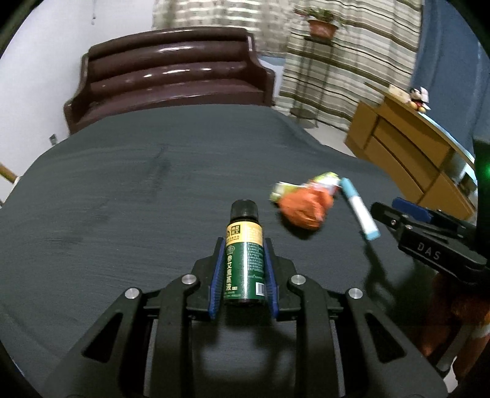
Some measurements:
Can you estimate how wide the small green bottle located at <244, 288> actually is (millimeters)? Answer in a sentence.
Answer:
The true width of the small green bottle located at <244, 288> is 22 mm.
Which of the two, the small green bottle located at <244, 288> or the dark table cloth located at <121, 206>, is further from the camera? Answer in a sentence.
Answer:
Looking at the small green bottle located at <244, 288> and the dark table cloth located at <121, 206>, the one further back is the dark table cloth.
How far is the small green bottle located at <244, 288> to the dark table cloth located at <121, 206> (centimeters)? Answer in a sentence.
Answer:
The distance from the small green bottle located at <244, 288> to the dark table cloth located at <121, 206> is 16 cm.
